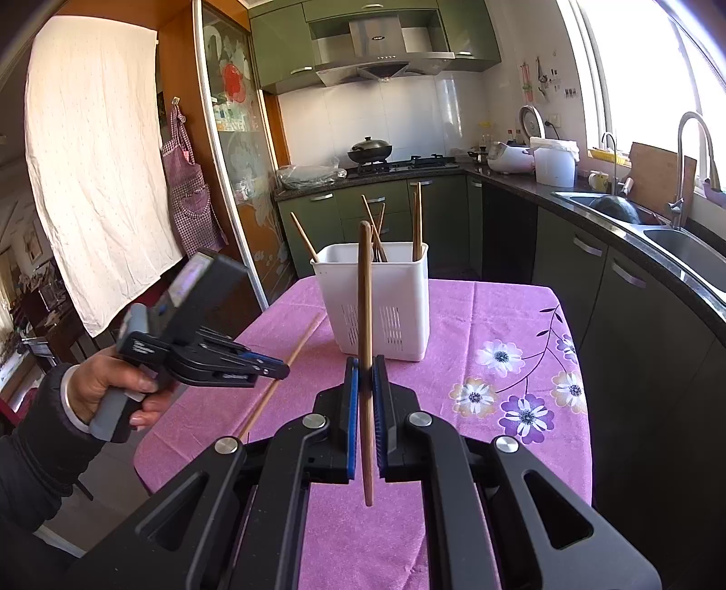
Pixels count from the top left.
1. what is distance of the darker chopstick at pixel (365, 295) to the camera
12.2 cm
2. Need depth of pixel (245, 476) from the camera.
6.6 cm
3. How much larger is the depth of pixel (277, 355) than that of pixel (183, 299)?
27.1 cm
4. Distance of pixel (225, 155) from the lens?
117.8 cm
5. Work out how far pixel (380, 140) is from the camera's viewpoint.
172.8 cm
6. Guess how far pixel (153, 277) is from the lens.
97.6 cm
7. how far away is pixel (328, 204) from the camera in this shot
174.8 cm
